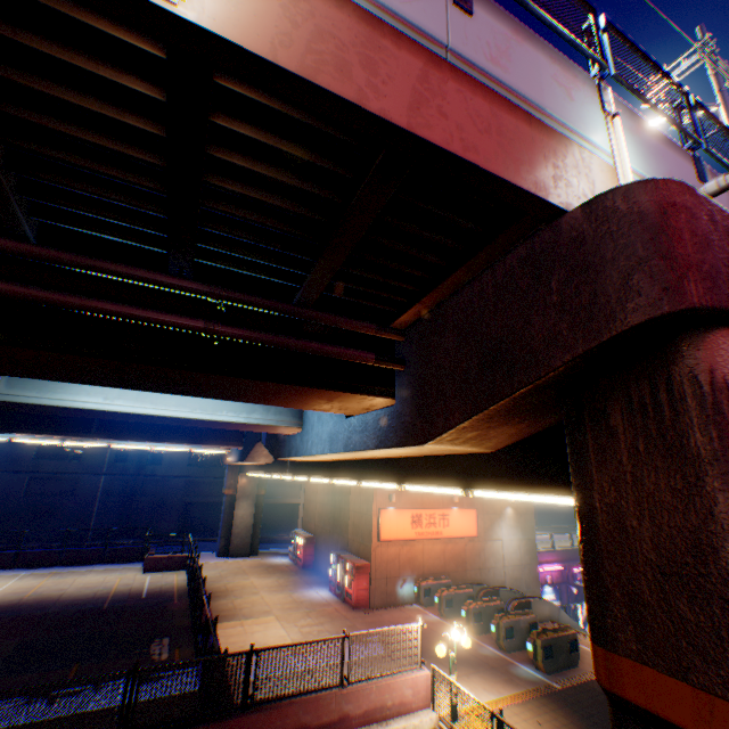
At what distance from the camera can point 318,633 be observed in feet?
49.5

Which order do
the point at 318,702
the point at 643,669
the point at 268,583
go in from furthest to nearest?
the point at 268,583
the point at 318,702
the point at 643,669

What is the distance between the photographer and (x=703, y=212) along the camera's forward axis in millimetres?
3381

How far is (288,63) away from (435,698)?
592 inches

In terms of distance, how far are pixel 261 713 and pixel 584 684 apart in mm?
10580

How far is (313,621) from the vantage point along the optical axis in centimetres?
1633

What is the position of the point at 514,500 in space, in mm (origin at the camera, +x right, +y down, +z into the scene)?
(9895, 8992, 24078)

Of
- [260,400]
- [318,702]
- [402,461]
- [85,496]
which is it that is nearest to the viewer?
[260,400]

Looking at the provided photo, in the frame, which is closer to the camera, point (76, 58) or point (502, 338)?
point (76, 58)

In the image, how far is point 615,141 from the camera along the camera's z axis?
480 centimetres

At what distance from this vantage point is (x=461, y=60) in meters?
3.70

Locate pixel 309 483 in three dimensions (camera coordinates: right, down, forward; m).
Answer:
(-4.44, 9.57, 29.31)

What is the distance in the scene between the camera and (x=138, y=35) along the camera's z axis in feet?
9.07

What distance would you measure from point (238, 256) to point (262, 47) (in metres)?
2.99

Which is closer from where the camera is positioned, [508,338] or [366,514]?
[508,338]

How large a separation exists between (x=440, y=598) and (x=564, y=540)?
105 ft

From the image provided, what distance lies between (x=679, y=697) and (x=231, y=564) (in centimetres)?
2807

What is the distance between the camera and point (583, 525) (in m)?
3.71

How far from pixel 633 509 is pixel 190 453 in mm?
41313

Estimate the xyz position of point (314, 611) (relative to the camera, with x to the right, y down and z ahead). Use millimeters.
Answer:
(-2385, 11872, 17547)

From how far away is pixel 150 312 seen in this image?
468 cm

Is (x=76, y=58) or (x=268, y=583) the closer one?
(x=76, y=58)

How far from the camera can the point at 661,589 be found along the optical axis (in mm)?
3051
